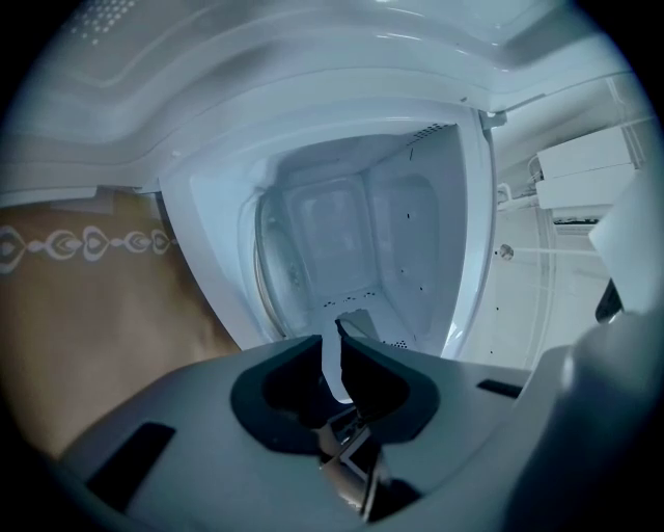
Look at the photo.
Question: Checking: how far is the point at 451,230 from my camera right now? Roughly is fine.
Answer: I'd say 0.11 metres.

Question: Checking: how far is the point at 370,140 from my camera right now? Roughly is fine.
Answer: I'd say 0.13 metres.

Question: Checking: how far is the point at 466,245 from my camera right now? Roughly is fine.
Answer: I'd say 0.10 metres.

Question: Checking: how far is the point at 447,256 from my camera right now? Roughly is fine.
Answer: I'd say 0.12 metres.

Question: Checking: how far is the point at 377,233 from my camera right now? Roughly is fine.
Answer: I'd say 0.33 metres.

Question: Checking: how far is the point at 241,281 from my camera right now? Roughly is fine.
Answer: I'd say 0.11 metres.

